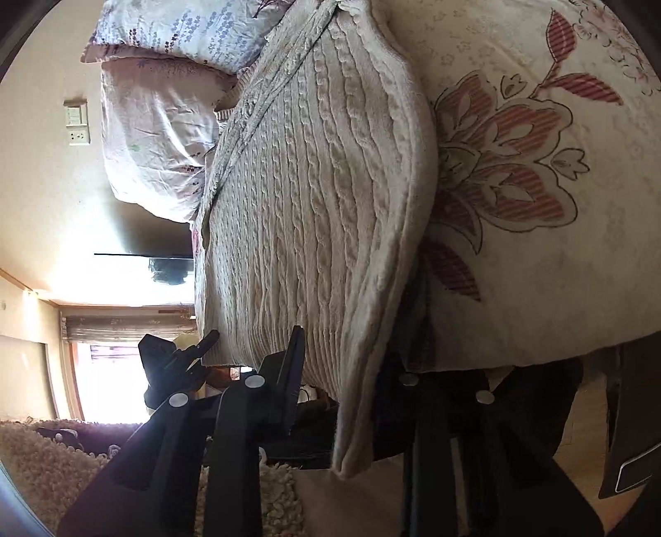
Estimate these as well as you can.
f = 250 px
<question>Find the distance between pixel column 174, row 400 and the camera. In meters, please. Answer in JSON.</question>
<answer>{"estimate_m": 0.065}</answer>
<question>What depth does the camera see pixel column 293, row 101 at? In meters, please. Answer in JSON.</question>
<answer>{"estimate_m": 0.178}</answer>
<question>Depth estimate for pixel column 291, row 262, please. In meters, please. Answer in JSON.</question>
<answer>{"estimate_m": 0.168}</answer>
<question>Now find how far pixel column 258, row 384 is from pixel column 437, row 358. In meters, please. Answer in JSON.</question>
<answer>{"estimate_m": 0.064}</answer>
